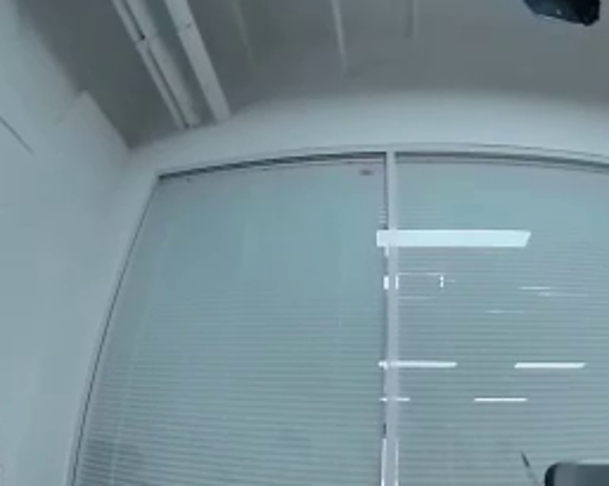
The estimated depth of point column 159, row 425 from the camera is 0.97 m.
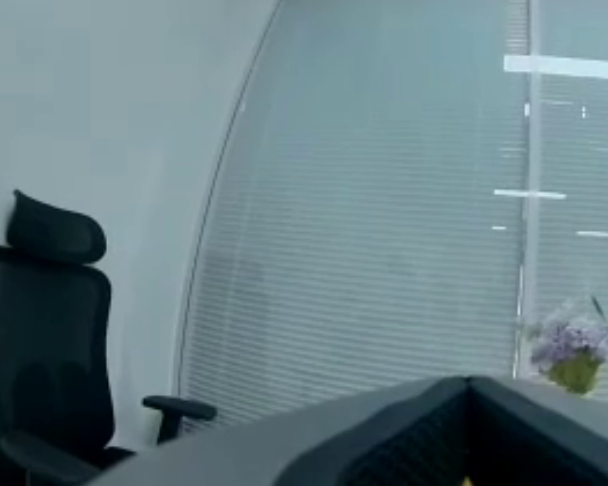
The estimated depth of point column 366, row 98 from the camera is 1.06 m.
